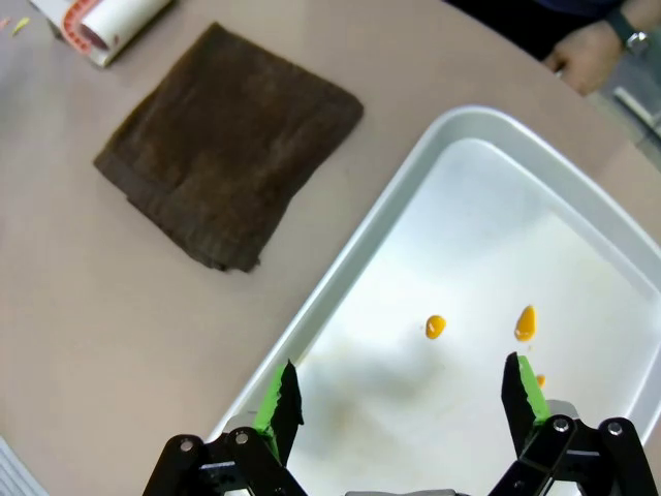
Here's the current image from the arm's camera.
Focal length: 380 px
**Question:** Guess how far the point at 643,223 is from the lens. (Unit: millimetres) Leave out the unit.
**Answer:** 249

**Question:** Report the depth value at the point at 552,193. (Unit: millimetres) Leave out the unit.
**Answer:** 253

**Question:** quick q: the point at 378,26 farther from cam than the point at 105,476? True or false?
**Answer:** true

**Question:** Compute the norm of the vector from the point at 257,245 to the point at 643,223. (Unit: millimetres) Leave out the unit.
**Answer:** 331

